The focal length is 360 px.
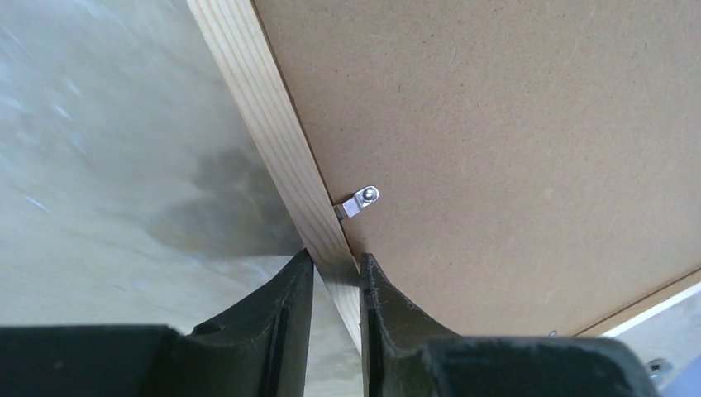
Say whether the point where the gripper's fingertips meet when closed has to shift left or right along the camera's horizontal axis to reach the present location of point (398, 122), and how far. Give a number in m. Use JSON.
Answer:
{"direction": "right", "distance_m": 0.023}

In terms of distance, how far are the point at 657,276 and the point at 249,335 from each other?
292 mm

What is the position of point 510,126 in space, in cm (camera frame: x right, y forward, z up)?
(6.1, 14.0, 3.0)

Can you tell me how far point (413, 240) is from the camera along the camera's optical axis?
0.509ft

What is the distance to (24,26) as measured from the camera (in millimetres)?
90

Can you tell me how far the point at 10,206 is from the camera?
10.9cm

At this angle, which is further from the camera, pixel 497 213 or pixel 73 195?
pixel 497 213

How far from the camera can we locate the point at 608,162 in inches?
6.75

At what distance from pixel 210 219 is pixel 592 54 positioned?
159mm

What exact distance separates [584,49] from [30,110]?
0.604ft

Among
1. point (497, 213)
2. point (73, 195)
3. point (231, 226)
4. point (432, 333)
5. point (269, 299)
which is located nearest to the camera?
point (432, 333)

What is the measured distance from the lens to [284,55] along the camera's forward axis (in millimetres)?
106

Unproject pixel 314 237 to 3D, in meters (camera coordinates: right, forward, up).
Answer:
(-0.016, 0.134, -0.014)

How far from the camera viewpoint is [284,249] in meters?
0.15

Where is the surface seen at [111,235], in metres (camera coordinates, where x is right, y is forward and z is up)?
(-0.086, 0.123, -0.012)

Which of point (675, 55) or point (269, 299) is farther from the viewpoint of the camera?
point (675, 55)

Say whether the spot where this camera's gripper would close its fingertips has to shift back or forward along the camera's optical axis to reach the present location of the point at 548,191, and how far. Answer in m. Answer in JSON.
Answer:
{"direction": "forward", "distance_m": 0.019}

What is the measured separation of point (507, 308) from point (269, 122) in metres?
0.17

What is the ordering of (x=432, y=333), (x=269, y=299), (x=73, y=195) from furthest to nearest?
(x=73, y=195) > (x=269, y=299) > (x=432, y=333)

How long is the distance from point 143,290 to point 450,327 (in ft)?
0.50

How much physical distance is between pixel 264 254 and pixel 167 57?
8.0 cm

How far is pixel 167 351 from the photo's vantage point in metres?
0.03

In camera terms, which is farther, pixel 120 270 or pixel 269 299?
pixel 120 270

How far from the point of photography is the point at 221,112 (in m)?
0.11

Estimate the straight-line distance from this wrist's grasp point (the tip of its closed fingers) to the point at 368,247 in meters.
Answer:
0.01

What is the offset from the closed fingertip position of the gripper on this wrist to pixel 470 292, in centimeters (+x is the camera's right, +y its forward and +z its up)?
(6.8, 3.8, -2.3)

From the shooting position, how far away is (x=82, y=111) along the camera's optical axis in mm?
102
